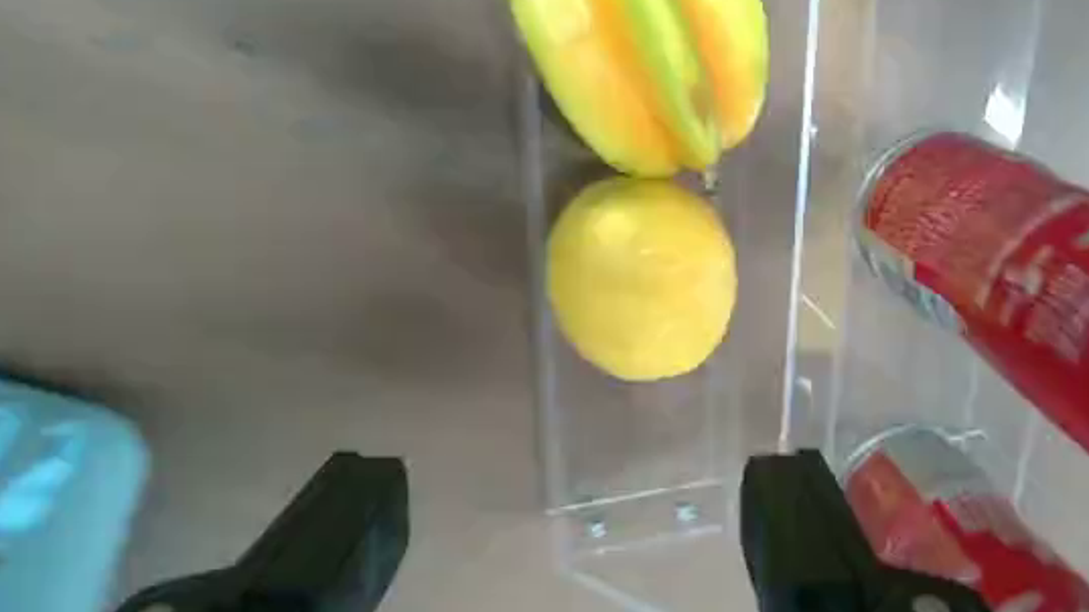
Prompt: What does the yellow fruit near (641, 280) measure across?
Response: 6.4 cm

